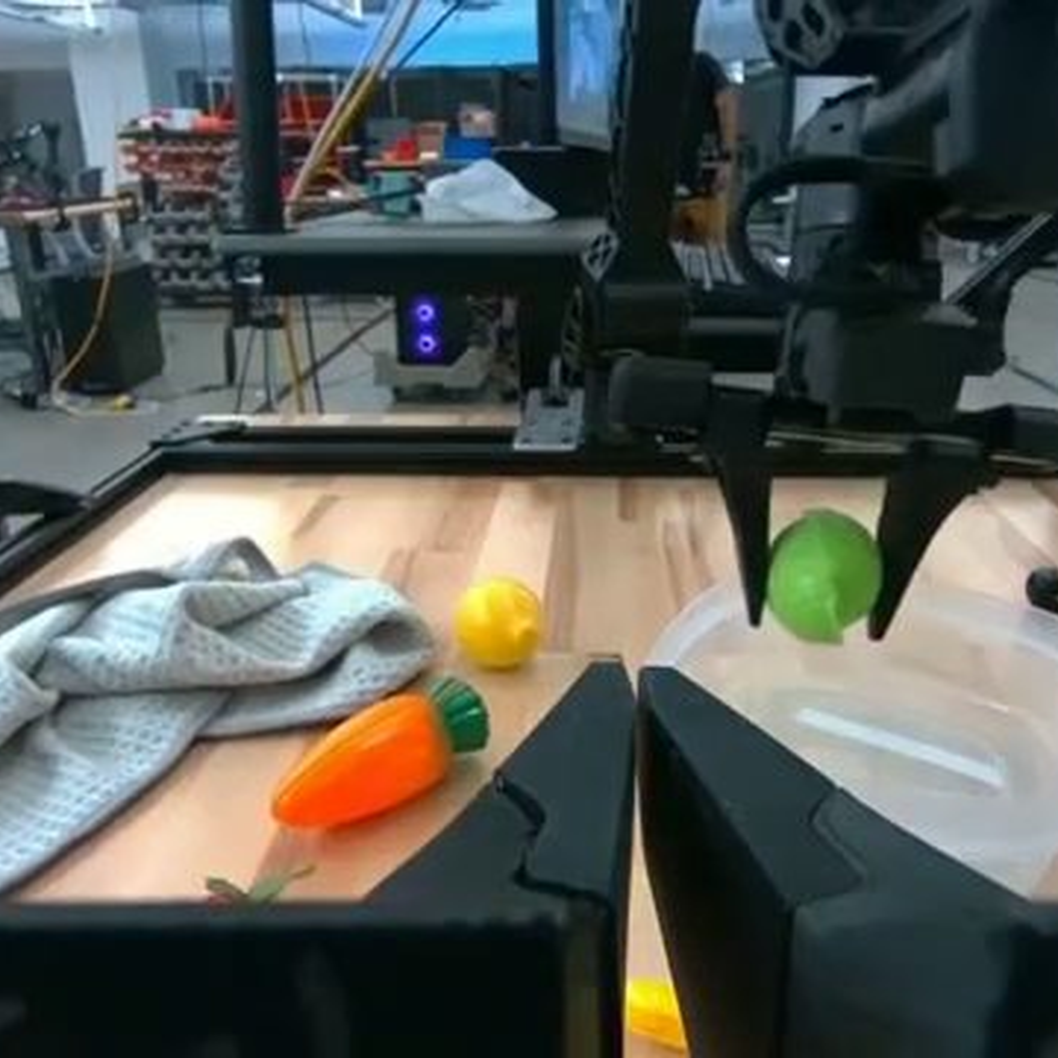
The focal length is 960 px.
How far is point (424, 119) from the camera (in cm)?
418.8
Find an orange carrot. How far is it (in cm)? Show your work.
Position in the image: (377, 762)
Edges: (275, 810), (483, 706)
Apparent size = √((483 - 275)² + (810 - 706)²) = 233 px
Real size ≈ 8.9 cm
Distance from the camera = focal length · real size / apparent size = 960 · 8.9 / 233 = 36.7 cm
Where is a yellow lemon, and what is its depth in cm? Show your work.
Position in the image: (501, 612)
Edges: (499, 577), (499, 668)
Apparent size = 668 - 577 = 91 px
Real size ≈ 4.4 cm
Distance from the camera = focal length · real size / apparent size = 960 · 4.4 / 91 = 46.4 cm
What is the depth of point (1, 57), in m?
4.151
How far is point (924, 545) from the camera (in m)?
0.375
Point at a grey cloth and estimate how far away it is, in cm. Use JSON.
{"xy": [157, 659], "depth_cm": 42.0}
